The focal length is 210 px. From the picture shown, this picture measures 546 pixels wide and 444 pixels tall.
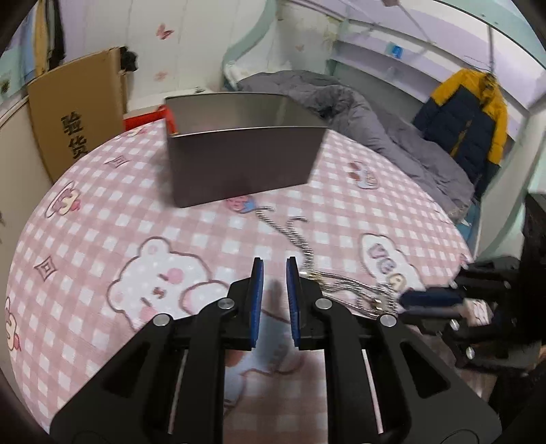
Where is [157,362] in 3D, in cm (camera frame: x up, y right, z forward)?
(-4.6, -3.6, 4.4)

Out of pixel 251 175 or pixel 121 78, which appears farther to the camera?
pixel 121 78

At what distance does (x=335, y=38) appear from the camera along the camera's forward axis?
156.9 cm

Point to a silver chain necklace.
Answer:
(304,246)

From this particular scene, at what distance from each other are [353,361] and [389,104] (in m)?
2.00

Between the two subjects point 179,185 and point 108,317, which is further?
point 179,185

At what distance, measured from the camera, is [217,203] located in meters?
0.18

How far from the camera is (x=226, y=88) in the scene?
1397mm

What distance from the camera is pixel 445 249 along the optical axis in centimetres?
20.3

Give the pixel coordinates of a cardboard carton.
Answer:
[75,113]

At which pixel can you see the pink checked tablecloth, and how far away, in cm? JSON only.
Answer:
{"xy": [102, 212], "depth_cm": 14.2}

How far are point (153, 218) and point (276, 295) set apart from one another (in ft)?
0.38

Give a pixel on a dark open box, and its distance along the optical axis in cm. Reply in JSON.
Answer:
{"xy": [239, 164], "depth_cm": 16.4}

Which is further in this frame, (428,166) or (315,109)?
(315,109)

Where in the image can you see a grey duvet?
[375, 113]

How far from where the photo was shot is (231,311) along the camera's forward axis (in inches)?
2.95

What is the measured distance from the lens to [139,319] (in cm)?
9.9

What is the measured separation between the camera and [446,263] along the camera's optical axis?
0.609 feet

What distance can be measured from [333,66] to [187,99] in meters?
2.30

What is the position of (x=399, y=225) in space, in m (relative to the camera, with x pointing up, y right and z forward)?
(-0.017, 0.143, 0.211)

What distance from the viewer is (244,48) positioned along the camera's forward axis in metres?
1.30
